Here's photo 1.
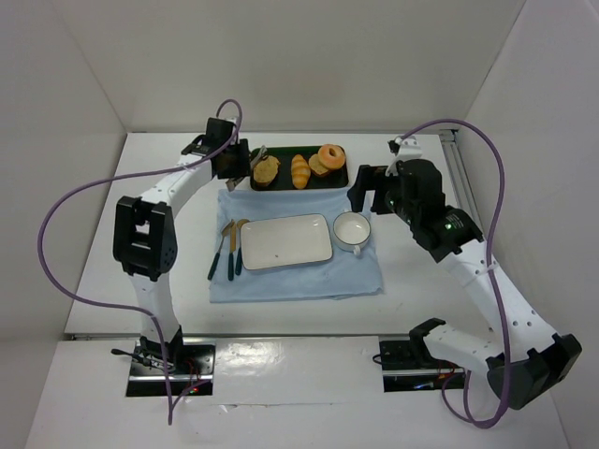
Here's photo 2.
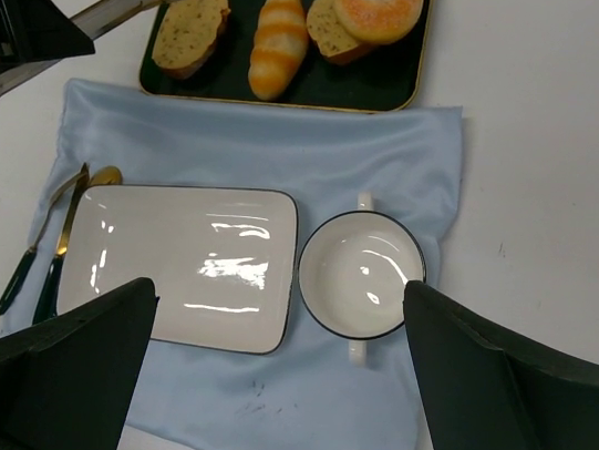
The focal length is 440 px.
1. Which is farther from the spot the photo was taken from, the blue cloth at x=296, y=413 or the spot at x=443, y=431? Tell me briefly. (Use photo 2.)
Farther: the blue cloth at x=296, y=413
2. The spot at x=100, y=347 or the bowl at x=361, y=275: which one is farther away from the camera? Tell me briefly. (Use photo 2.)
I think the bowl at x=361, y=275.
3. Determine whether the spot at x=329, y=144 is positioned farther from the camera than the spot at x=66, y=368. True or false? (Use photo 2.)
true
